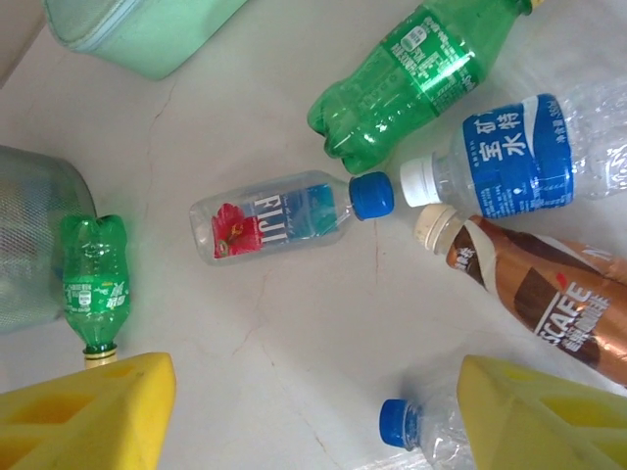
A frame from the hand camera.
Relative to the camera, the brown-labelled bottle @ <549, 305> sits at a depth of 0.20 m.
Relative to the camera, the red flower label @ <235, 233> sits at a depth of 0.29 m.
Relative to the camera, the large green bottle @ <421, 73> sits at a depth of 0.22 m.
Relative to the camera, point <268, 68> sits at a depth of 0.34 m.
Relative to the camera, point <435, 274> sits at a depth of 0.27 m.
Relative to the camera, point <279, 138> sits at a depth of 0.33 m.
